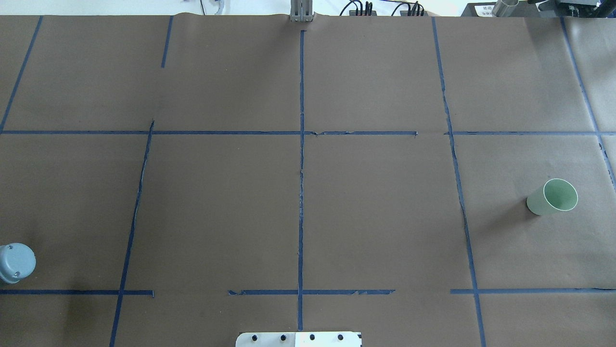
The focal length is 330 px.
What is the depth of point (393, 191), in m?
0.85
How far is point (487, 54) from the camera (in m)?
0.99
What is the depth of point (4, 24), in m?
1.02
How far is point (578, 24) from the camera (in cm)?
103.0
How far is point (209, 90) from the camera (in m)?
0.94
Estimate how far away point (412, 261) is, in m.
0.79
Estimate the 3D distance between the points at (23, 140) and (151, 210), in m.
0.41
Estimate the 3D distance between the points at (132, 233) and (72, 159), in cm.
26.6
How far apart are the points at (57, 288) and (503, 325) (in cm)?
100.0
